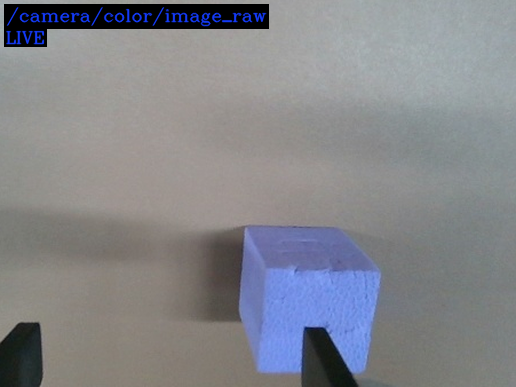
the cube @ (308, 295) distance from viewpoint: 22 cm
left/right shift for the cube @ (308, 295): right by 6 cm
